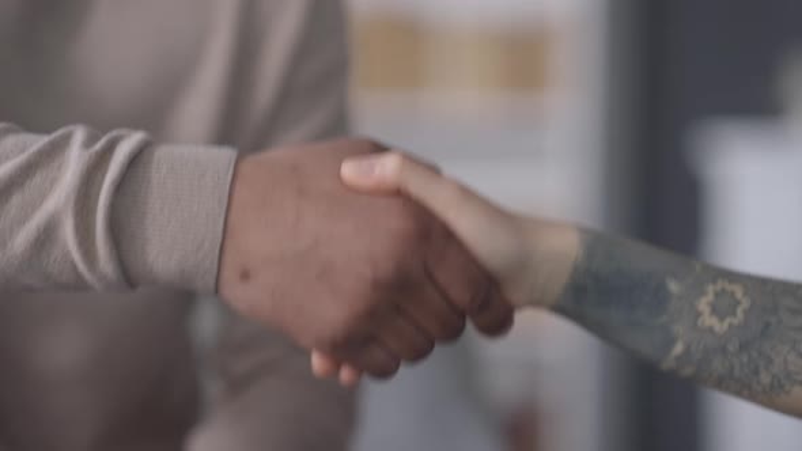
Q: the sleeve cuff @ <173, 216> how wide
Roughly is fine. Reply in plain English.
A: Around 0.1 metres across.
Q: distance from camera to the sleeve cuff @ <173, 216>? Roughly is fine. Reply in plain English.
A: The camera is 1.3 metres from the sleeve cuff @ <173, 216>.
